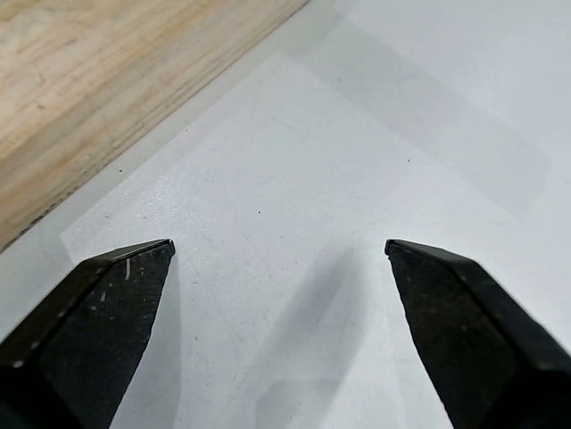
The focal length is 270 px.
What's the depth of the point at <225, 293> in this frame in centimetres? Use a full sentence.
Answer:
The range from the camera to the point at <225, 293> is 10.5 cm.
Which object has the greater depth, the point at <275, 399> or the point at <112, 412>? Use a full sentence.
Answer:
Of the point at <275, 399> and the point at <112, 412>, the more remote from the camera is the point at <275, 399>.
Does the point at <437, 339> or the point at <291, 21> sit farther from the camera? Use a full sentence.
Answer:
Of the point at <437, 339> and the point at <291, 21>, the camera is farther from the point at <291, 21>.
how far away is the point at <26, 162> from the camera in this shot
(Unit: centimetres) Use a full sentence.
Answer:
From the viewpoint of this photo, the point at <26, 162> is 8.5 cm away.
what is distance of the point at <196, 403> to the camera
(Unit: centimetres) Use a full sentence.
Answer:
The distance from the camera to the point at <196, 403> comes out to 9.3 cm.
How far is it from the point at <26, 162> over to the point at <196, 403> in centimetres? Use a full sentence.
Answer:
distance from the point at <26, 162> to the point at <196, 403> is roughly 9.6 cm
